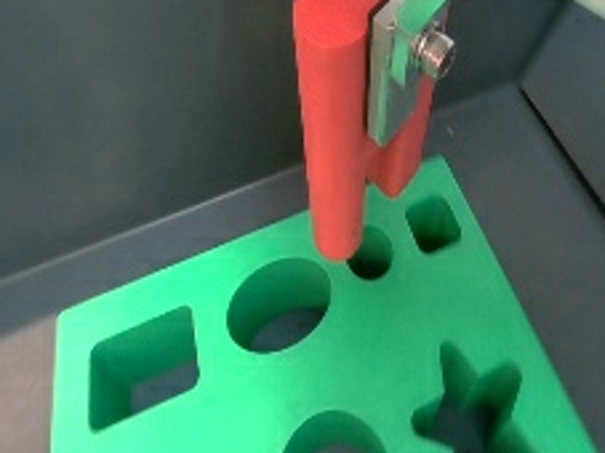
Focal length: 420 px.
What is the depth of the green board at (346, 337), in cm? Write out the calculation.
Real size ≈ 24.1 cm
Opposite edges: (59, 337), (534, 337)
Size in pixels = 534 − 59 = 475 px
Depth = focal length × real size ÷ size in pixels = 420 × 24.1 ÷ 475 = 21.3 cm
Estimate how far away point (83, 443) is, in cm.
18.8
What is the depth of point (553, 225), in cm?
29.2
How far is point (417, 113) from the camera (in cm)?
16.3
